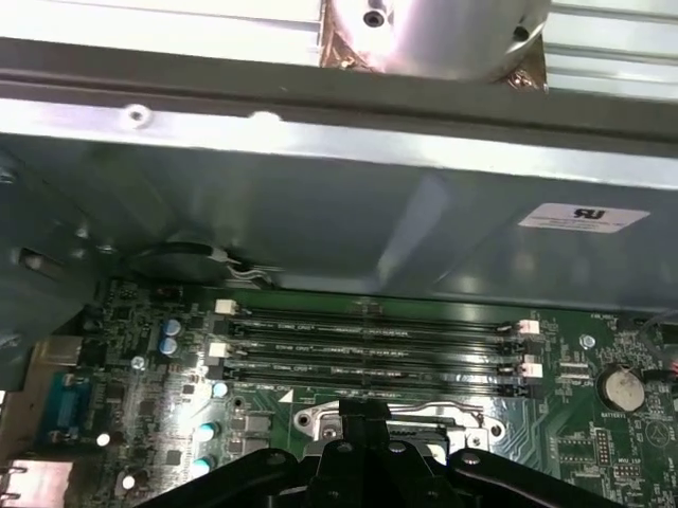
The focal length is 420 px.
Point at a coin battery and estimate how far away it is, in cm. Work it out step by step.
Position in the image: (620, 388)
Opposite edges: (605, 405), (636, 374)
Apparent size = sqrt((636 - 605)^2 + (405 - 374)^2) = 44 px
True size ≈ 2.3 cm
Distance from the camera = focal length * true size / apparent size = 420 * 2.3 / 44 = 22.0 cm
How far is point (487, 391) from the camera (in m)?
0.210
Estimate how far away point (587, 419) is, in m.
0.211
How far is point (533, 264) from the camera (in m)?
0.162
